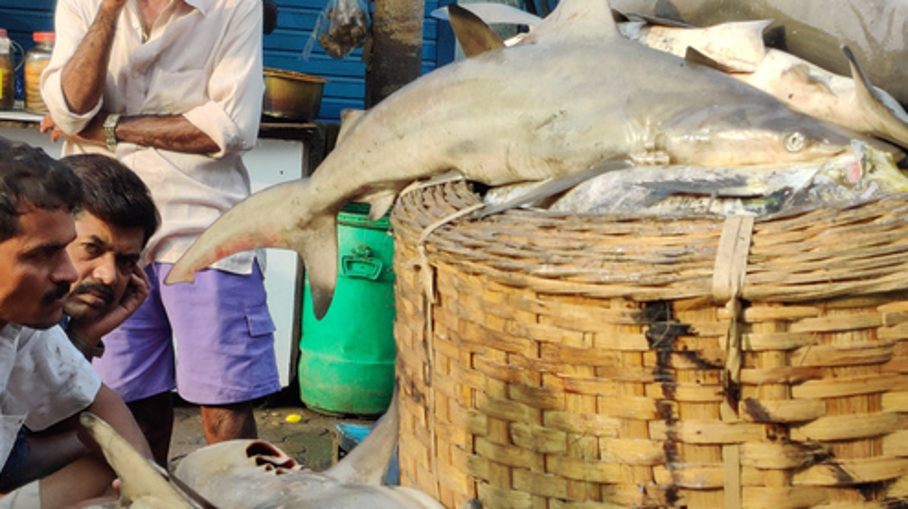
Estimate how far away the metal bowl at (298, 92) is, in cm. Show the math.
Edges: (263, 95), (323, 95)
Actual span ≈ 29.8 cm
Apparent span = 323 − 263 = 60 px
Focal length ≈ 1270 px
Distance = focal length × actual span / apparent span = 1270 × 29.8 / 60 = 630.8 cm
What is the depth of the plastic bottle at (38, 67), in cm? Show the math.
Edges: (41, 31), (32, 113)
Actual span ≈ 39.1 cm
Apparent span = √((41 − 32)² + (113 − 31)²) = 82 px
Distance = focal length × actual span / apparent span = 1270 × 39.1 / 82 = 605.6 cm
